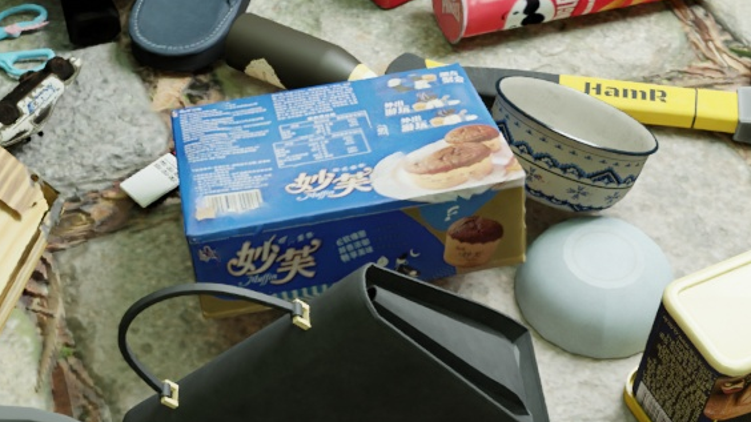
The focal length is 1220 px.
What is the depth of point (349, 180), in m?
0.752
